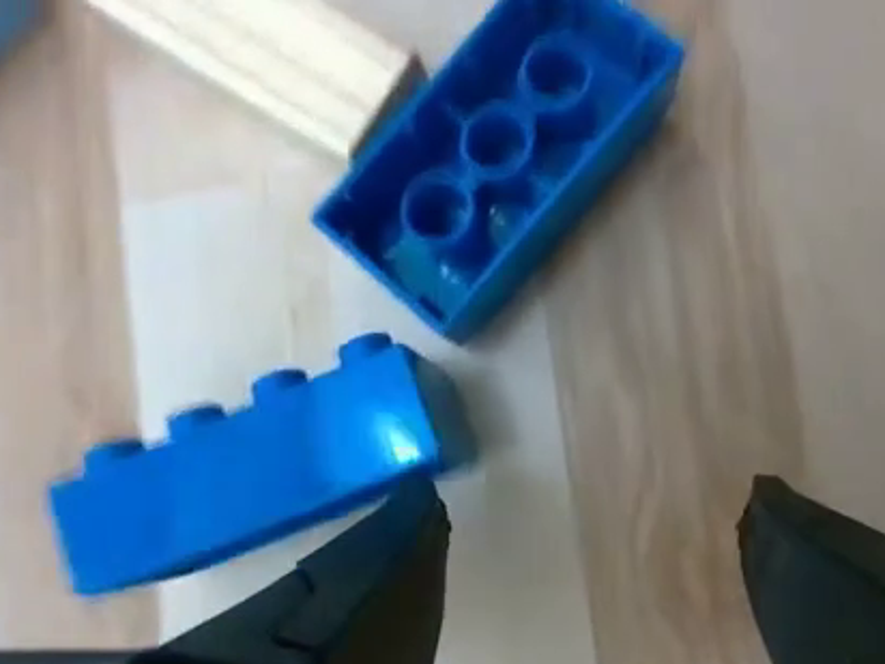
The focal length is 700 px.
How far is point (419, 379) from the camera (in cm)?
11.3
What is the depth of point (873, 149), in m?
0.14
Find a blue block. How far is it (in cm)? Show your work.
Location: (265, 469)
Edge pixels: (234, 413), (283, 533)
Span in the image = sqrt((283 - 234)**2 + (533 - 413)**2) = 130 px
Physical span ~ 2.0 cm
Depth = focal length * physical span / span in the image = 700 * 2.0 / 130 = 10.8 cm
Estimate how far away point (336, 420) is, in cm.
10.9
